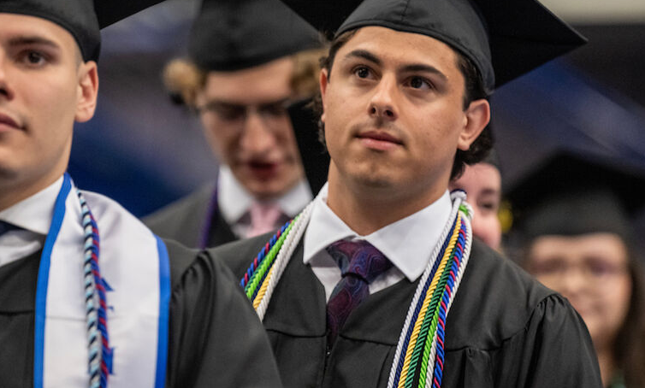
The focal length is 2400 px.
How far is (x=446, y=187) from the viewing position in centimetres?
541

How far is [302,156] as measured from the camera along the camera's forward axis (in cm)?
620

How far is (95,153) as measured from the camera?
1890 centimetres

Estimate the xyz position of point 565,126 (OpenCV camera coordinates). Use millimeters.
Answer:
(2069, -580, 20461)

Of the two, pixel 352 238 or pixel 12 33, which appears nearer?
pixel 12 33

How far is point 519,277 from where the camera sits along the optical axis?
522 centimetres

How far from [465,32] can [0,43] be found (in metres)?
1.32

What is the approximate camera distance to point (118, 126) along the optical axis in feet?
66.2

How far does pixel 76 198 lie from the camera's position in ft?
15.1

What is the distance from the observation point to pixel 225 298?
4.45 meters

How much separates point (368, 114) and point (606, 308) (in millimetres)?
3849

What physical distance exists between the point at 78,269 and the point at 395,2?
116 cm

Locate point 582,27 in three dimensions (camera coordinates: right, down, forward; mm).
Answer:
(2103, -1348, 19431)

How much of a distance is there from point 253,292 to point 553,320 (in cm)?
68

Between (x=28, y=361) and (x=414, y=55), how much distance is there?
1.24 meters

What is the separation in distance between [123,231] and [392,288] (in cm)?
81

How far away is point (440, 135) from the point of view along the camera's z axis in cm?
503

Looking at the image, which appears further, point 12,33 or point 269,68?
point 269,68

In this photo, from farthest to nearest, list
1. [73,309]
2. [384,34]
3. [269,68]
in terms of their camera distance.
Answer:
[269,68]
[384,34]
[73,309]

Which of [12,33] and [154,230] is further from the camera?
[154,230]

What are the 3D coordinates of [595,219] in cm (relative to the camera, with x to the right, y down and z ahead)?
(103, 10, 906)

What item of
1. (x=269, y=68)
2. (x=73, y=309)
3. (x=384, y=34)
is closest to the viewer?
(x=73, y=309)

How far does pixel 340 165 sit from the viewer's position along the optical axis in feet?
16.7
